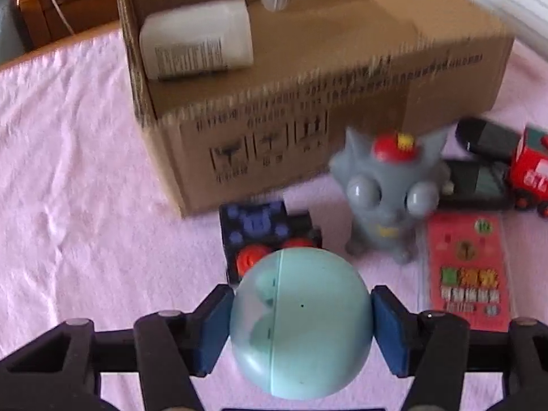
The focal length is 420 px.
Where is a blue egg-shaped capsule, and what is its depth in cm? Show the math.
Location: (301, 323)
Edges: (229, 323), (372, 323)
Apparent size = 372 - 229 = 143 px
Actual size ~ 4.6 cm
Distance from the camera = focal length * actual size / apparent size = 420 * 4.6 / 143 = 13.5 cm
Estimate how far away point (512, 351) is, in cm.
7.8
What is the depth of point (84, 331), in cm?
8.3
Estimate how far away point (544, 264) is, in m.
0.23
